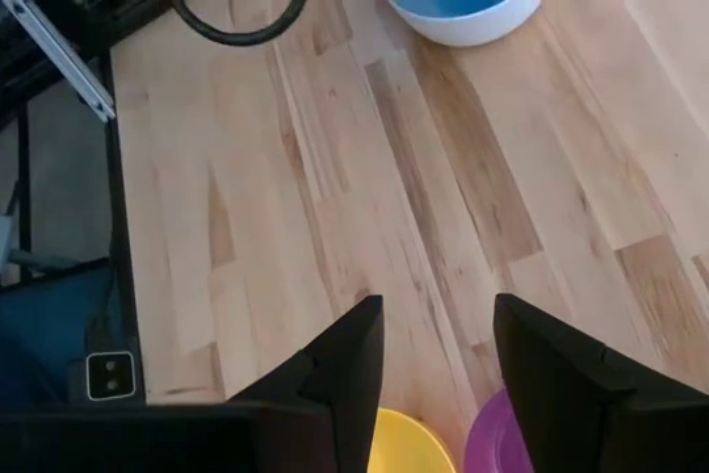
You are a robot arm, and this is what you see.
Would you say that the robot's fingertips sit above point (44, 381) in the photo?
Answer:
yes
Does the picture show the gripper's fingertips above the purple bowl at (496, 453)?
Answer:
yes
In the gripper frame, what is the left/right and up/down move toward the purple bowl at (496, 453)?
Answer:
right: 5.4 centimetres, then down: 19.7 centimetres
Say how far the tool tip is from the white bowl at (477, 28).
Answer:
30.2 centimetres
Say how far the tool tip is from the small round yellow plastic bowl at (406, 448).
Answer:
25.6 centimetres
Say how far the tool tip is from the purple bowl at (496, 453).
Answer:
24.5 centimetres
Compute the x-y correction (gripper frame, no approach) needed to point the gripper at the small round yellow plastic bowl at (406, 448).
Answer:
left: 1.1 centimetres, then down: 20.7 centimetres
